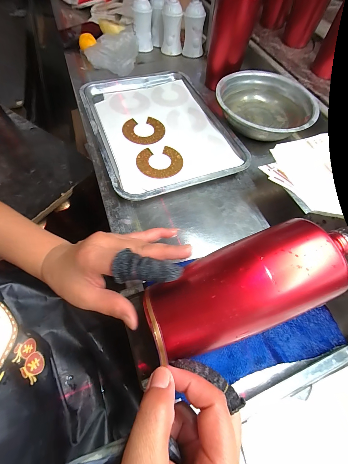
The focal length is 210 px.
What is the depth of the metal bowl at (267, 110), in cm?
44.1
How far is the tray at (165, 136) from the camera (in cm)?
42.7
